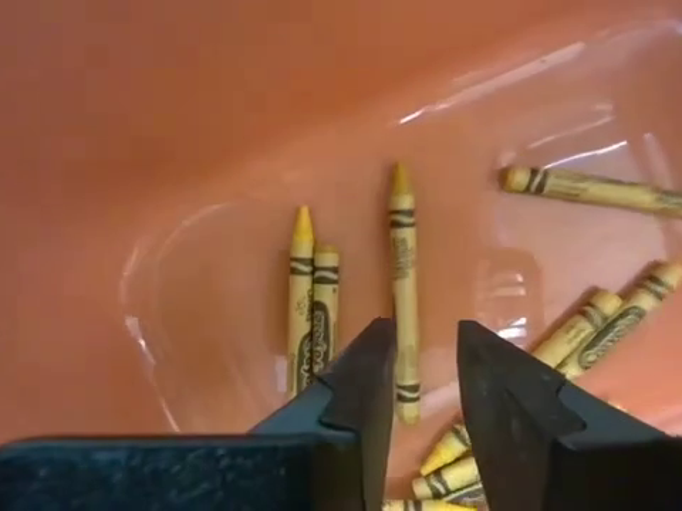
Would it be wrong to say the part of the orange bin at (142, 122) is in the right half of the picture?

yes

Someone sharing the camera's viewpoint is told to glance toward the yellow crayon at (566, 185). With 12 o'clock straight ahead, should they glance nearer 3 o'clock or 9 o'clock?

3 o'clock

